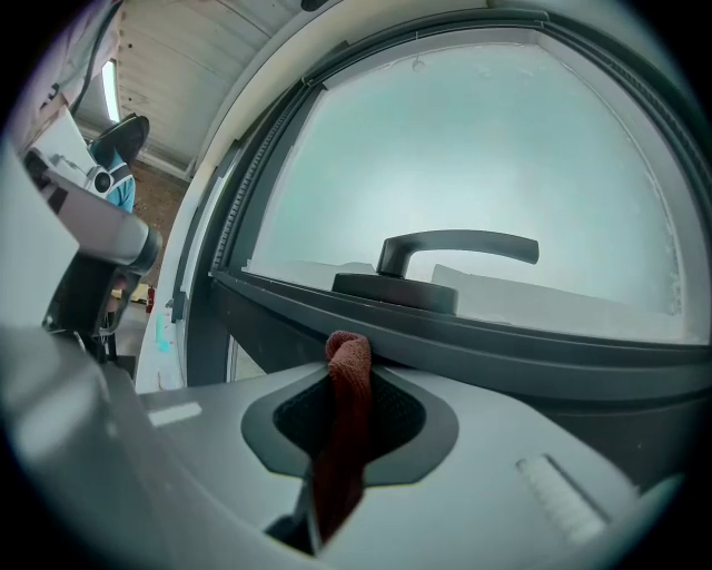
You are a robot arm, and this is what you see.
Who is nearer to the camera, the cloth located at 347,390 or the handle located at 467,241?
Going with the cloth.
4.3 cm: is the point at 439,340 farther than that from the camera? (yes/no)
Yes.
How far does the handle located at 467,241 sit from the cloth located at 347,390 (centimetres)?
About 13 cm, straight-line.
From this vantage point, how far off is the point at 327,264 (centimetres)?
Somewhere near 24 cm.
